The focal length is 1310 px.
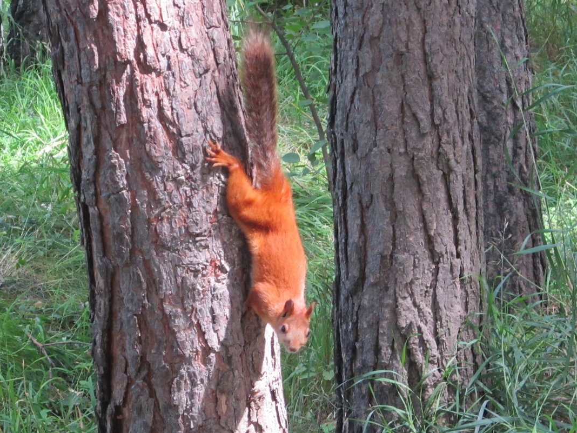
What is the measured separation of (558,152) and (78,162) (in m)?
6.48

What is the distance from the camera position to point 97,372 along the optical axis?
13.6 feet

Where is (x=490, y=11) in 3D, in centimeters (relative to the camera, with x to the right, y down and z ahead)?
(93, -95, 605)

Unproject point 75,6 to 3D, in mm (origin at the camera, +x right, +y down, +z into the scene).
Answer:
(-546, -540, 3373)

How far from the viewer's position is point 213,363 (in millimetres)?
4016

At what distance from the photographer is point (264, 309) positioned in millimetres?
4211

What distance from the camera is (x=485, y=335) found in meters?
4.78

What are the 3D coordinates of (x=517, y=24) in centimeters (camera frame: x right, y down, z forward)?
(108, -90, 616)

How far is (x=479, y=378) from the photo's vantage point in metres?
4.66

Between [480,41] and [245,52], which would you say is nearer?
[245,52]

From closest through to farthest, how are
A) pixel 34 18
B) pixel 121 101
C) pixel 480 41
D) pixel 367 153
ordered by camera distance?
pixel 121 101
pixel 367 153
pixel 480 41
pixel 34 18

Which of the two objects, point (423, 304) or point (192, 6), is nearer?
point (192, 6)

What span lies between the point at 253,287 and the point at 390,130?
0.75 meters

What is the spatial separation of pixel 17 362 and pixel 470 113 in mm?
2751

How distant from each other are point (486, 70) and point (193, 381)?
2.63m

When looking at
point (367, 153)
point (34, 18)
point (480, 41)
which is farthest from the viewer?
point (34, 18)

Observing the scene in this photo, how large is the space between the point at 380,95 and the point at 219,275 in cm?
92

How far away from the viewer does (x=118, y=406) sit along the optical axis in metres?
4.11

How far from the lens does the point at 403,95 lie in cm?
439

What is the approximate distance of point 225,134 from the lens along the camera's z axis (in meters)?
3.85

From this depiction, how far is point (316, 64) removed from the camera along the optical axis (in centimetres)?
1192

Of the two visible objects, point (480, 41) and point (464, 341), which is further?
point (480, 41)

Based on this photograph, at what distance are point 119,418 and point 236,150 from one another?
938 mm
